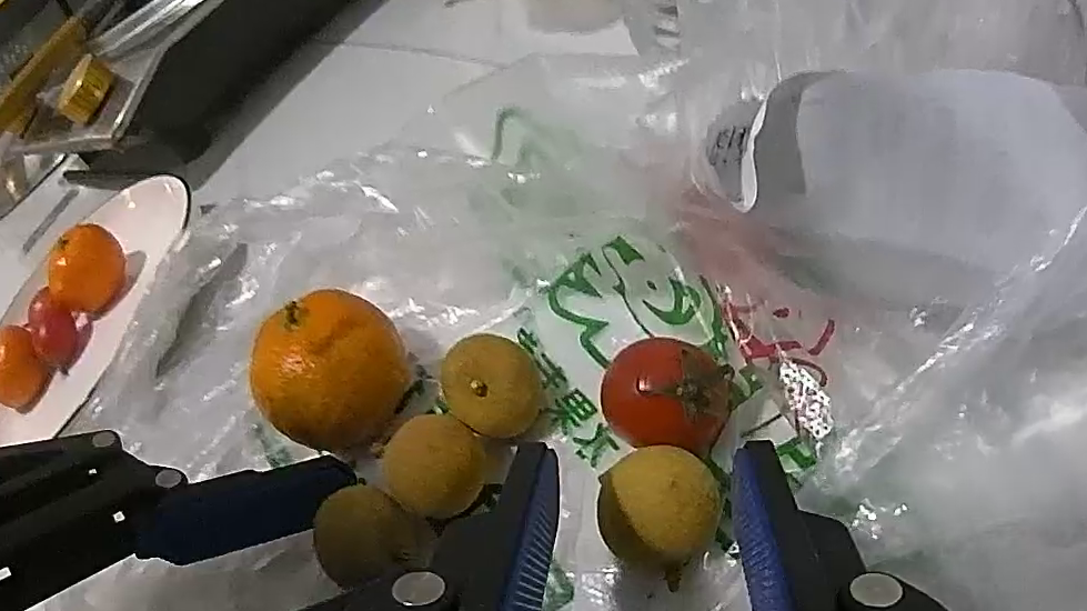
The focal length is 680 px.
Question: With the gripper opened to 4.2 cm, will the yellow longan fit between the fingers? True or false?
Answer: true

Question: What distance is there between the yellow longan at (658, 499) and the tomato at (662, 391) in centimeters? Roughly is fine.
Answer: Taking depth into account, the yellow longan and the tomato are 2 cm apart.

